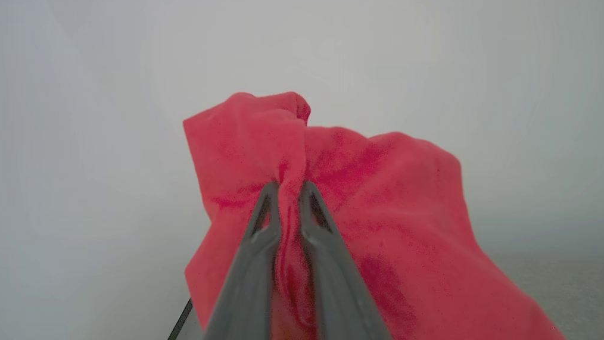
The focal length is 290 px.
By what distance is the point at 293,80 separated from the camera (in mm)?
434

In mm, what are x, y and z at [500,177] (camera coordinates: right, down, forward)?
(279, 11, 420)

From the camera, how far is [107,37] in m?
0.481

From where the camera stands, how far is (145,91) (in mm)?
557

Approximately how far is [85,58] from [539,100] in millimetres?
667

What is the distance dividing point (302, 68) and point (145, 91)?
0.342 meters

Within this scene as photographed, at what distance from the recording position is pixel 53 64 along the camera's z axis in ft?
1.398

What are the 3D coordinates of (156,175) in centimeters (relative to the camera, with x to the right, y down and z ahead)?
(-31.8, 1.3, 62.9)

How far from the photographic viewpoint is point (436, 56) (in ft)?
1.138

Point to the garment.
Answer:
[387,208]

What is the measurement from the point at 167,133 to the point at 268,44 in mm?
330

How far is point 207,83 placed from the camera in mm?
491

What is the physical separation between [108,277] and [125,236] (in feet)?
0.274

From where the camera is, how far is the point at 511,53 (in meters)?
0.319

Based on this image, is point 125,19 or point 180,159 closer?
point 125,19

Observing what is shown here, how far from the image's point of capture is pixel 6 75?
380mm

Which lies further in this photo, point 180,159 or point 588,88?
point 180,159

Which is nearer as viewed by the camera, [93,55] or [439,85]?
[439,85]
